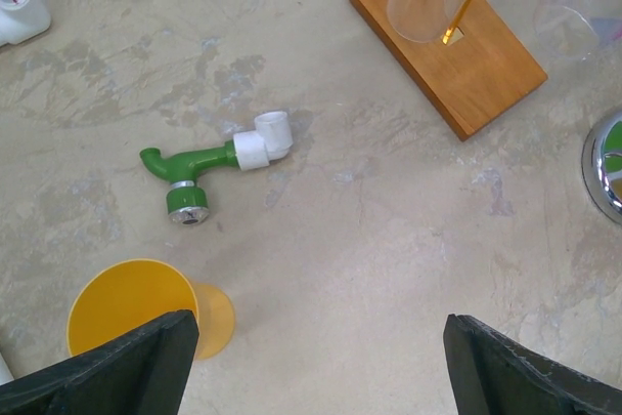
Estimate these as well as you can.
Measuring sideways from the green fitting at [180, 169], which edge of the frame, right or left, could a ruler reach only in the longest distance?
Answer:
right
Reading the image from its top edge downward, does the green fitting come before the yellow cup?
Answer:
yes
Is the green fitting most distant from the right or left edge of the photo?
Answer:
right
